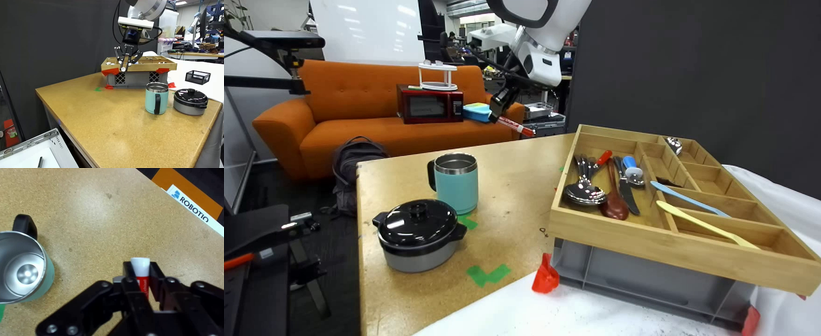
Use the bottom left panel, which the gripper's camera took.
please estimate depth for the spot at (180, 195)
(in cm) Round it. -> I'd say 80 cm.
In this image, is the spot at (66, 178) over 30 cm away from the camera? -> Yes.
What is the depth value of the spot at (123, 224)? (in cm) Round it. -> Approximately 36 cm.
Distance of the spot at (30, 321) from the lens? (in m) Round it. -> Maybe 0.29 m.
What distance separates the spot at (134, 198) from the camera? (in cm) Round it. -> It's roughly 39 cm from the lens.
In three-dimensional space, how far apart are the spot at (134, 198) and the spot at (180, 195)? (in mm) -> Looks like 509 mm.
